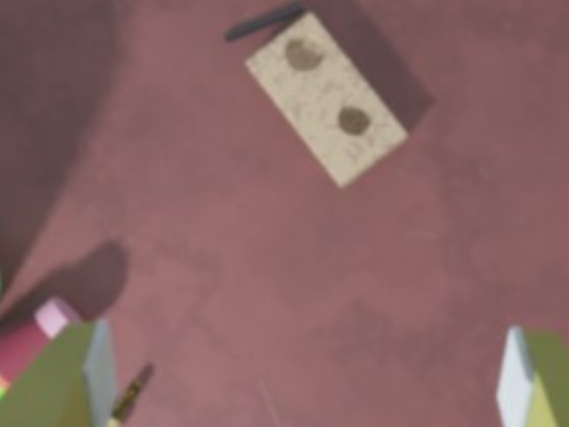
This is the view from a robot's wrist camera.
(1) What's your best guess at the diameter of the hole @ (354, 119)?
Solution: Approx. 0.8 inches
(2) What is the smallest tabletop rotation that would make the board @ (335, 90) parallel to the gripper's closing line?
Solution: Approx. 52°
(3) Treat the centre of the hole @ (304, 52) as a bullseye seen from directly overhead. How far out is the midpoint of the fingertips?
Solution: Approx. 6.6 inches
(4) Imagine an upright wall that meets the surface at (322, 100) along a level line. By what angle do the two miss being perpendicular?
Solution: Approx. 0°
